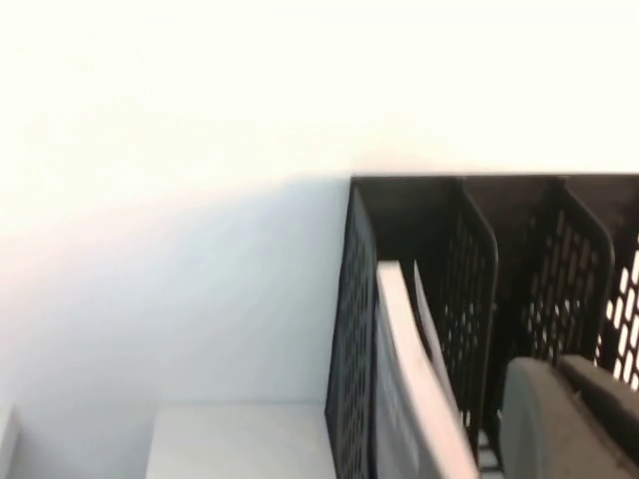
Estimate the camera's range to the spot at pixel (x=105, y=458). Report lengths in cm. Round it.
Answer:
67 cm
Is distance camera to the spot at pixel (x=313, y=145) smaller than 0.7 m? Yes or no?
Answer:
yes
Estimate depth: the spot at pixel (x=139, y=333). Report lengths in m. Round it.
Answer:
0.59 m
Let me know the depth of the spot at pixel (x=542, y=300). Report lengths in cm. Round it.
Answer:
57 cm
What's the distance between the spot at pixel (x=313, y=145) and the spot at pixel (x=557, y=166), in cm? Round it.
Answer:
22 cm
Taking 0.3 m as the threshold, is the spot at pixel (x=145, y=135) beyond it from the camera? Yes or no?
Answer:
yes
